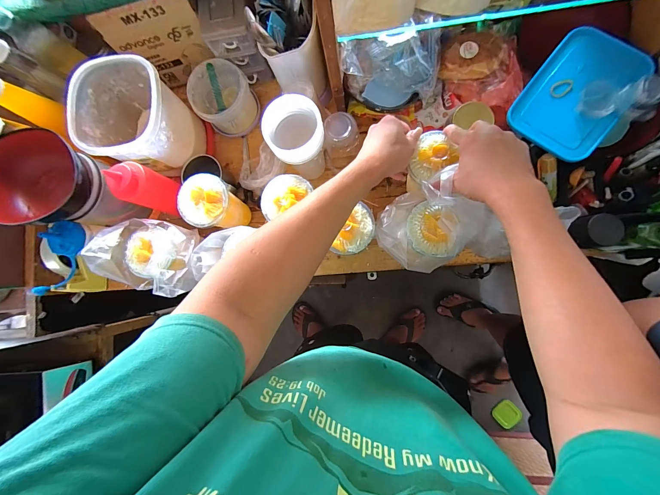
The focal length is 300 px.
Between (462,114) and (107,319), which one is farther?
(107,319)

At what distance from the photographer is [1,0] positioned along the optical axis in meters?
0.525

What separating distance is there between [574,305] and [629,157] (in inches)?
13.02

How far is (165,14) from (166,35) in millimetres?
41

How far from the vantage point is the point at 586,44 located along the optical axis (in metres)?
0.472

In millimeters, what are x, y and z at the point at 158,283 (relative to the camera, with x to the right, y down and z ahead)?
(-268, 56, 466)

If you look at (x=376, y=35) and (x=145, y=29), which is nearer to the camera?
(x=376, y=35)

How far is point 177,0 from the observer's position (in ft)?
1.708

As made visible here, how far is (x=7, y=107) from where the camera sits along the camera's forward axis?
0.487 metres

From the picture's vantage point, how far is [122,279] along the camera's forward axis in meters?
0.492

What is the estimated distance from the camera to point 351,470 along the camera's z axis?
0.802 ft

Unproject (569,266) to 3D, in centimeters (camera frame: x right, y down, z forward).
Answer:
(24.2, 1.9, 30.1)

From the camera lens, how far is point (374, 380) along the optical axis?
1.242 ft

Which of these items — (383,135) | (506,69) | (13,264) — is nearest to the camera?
(383,135)

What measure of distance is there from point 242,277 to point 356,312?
118.4 centimetres

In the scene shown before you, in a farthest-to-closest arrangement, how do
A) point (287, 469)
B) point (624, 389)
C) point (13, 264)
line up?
point (13, 264), point (624, 389), point (287, 469)

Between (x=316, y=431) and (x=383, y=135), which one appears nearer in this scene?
(x=316, y=431)

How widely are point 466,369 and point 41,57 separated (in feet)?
5.371

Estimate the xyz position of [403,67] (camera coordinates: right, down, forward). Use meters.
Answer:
(0.120, -0.292, 0.484)

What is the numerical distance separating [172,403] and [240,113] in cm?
55.9

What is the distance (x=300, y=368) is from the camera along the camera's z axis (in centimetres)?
33.6

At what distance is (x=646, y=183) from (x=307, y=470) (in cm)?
60.6

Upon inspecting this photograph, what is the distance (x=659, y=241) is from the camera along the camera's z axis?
0.425 meters
